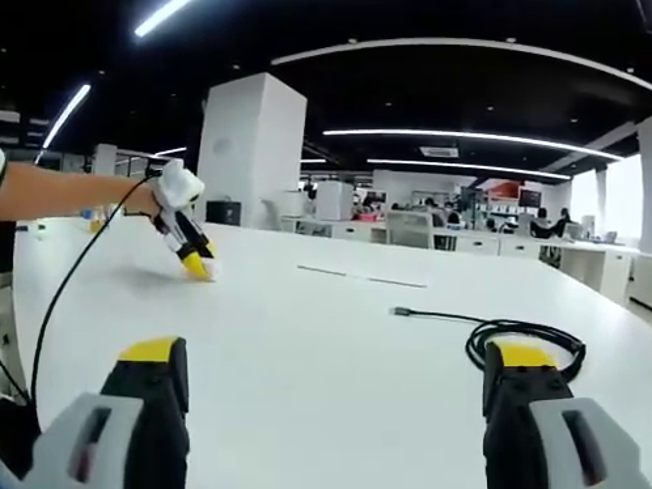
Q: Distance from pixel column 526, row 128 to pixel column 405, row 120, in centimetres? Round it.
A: around 228 cm
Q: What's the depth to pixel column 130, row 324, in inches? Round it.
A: around 10 in
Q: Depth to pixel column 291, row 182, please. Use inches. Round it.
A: around 149 in
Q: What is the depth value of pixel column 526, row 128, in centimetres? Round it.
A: around 355 cm
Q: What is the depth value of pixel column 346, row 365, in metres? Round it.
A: around 0.24 m
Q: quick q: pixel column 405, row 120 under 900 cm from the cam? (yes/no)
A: yes
